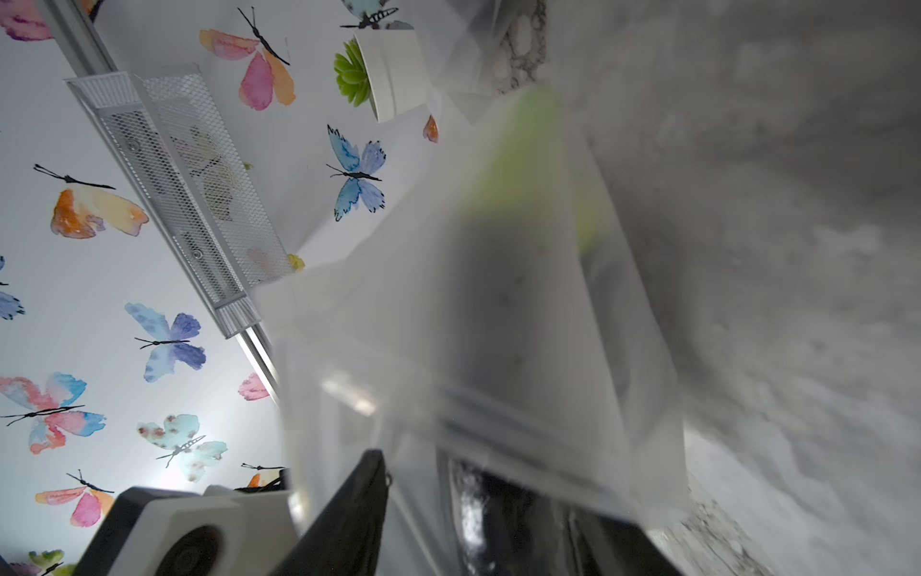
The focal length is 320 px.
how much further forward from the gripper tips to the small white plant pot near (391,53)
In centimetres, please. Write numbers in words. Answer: Thirty-six centimetres
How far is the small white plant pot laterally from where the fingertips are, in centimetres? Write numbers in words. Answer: Left by eight centimetres
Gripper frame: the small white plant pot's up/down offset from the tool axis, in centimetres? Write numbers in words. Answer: Up by fourteen centimetres
